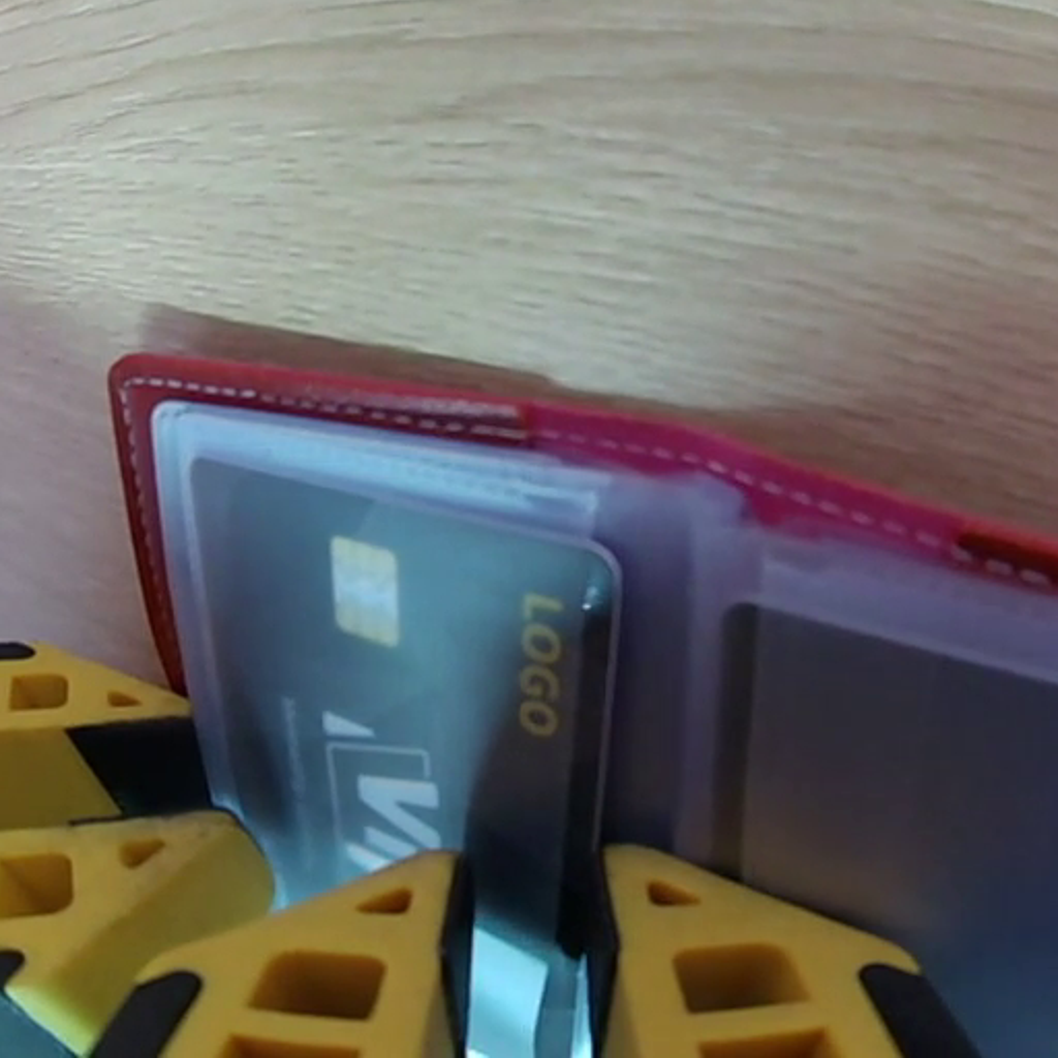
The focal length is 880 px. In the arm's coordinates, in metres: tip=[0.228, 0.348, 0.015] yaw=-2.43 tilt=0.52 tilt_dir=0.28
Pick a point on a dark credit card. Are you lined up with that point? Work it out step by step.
Dark credit card: at (414, 670)
Where the gripper would land: (540, 881)
Error right in the image ≈ -0.015 m
Error up in the image ≈ 0.024 m
Image right, in the arm's axes = (cos(yaw), sin(yaw)) = (cos(-2.43), sin(-2.43)) = (-0.757, -0.653)
Image up, in the arm's axes = (-sin(yaw), cos(yaw)) = (0.653, -0.757)
Move = error right · image right + error up · image up = -0.015 · (-0.757, -0.653) + 0.024 · (0.653, -0.757) = (0.027, -0.008) m
New position = tip + move = (0.228, 0.348) + (0.027, -0.008) = (0.255, 0.340) m
Length of the move = √(0.027² + (-0.008)²) = 0.028 m
Lined up (within 0.02 m)? 0.028 ≥ 0.02, so no
